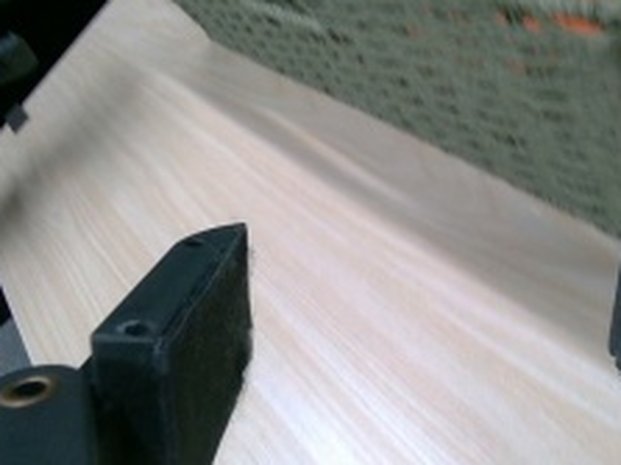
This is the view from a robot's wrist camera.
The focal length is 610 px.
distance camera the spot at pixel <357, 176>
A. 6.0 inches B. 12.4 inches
B
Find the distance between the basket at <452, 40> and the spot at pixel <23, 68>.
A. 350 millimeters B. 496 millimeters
A
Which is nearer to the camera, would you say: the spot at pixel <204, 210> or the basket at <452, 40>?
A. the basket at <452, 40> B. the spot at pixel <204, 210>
A
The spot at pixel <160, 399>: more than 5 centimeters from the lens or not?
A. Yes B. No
A
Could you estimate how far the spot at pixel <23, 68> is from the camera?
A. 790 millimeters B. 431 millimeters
B
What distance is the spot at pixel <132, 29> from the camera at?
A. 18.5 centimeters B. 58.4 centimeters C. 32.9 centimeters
B
